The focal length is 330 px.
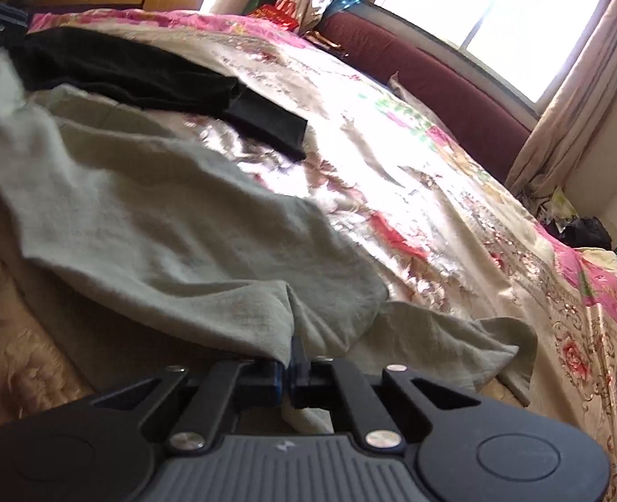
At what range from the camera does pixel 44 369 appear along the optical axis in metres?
0.117

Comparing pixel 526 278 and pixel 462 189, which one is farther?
pixel 462 189

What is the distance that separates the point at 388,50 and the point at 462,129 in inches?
27.54

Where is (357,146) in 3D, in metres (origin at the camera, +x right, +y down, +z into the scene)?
(0.087, -0.183, 0.559)

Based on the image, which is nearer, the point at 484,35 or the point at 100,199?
the point at 100,199

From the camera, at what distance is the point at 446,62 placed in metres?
1.857

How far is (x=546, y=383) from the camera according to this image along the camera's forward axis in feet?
1.159

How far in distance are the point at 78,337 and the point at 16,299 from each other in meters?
0.049

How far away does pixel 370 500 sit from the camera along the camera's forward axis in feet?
0.133

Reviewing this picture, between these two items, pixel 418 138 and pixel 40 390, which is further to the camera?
pixel 418 138

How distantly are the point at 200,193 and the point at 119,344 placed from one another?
114 mm

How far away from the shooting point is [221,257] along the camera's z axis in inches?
7.79

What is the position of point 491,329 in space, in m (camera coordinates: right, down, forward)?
(0.215, 0.089, 0.340)

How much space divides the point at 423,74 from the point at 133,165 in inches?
84.47

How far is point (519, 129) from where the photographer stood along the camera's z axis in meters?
1.703

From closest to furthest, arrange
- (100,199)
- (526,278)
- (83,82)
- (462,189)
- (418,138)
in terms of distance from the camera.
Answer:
1. (100,199)
2. (83,82)
3. (526,278)
4. (462,189)
5. (418,138)

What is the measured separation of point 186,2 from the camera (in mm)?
1147

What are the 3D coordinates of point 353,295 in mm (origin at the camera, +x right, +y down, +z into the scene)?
(33, 32, 238)

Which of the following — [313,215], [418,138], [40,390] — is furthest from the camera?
[418,138]

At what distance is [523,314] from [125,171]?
0.538 metres

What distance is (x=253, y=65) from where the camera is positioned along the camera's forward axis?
596 mm

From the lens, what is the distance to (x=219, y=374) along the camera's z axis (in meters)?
0.084

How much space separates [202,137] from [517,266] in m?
0.611
